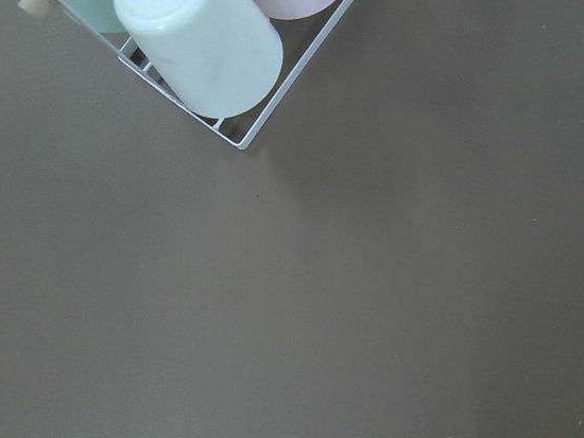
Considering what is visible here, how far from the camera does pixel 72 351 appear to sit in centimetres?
40.1

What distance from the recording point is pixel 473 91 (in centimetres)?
37.0

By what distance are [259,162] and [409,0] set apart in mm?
171

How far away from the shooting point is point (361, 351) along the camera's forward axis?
36.4 centimetres

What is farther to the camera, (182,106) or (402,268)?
(182,106)

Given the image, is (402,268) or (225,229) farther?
(225,229)

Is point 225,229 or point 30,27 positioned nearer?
point 225,229

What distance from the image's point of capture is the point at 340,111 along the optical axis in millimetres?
385

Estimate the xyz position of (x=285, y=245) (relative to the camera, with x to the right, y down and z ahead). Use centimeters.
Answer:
(-0.5, 2.1, 38.2)

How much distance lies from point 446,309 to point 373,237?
0.246ft

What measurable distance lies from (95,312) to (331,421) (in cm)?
20.7

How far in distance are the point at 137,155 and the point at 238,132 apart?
0.086 meters

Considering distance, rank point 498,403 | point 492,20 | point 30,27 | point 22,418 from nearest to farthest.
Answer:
1. point 498,403
2. point 492,20
3. point 22,418
4. point 30,27

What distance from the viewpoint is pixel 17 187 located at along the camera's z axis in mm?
424

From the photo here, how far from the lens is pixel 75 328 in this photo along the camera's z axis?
1.322 ft

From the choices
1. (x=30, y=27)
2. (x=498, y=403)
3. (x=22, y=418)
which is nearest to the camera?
(x=498, y=403)

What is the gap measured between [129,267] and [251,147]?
0.138 meters

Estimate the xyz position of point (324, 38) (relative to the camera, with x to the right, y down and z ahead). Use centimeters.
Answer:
(2.6, -14.3, 39.3)

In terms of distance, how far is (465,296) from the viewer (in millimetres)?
357

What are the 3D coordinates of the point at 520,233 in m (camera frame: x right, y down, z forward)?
(0.166, 0.011, 0.355)

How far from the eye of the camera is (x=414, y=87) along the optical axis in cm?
37.8

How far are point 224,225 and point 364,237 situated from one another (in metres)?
0.110

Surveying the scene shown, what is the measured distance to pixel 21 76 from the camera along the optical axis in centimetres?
43.3
